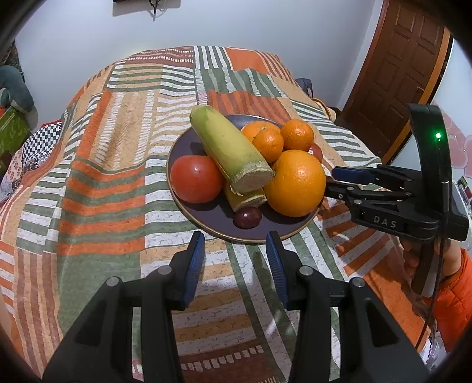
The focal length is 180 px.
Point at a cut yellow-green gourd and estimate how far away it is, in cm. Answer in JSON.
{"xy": [246, 171], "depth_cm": 13.2}
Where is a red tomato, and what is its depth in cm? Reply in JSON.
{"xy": [197, 180], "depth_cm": 15.4}
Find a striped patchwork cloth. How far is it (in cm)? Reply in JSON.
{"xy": [87, 217], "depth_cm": 15.2}
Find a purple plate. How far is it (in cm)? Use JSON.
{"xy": [214, 216], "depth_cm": 17.6}
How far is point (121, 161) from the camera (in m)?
0.212
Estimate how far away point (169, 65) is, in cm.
33.3
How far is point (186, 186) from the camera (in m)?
0.154
